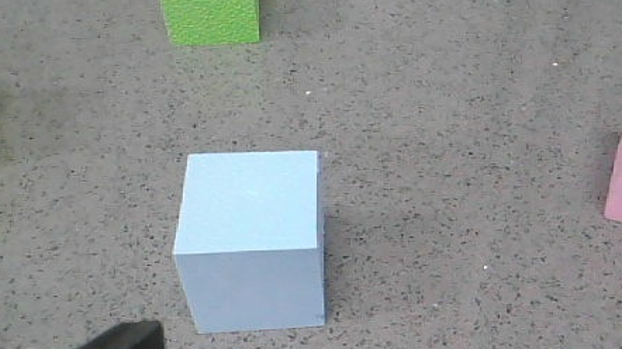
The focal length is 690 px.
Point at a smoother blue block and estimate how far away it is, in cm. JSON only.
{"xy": [251, 223], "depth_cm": 29.8}
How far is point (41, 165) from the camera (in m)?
0.401
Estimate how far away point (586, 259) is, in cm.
36.9
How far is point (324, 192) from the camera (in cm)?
39.6
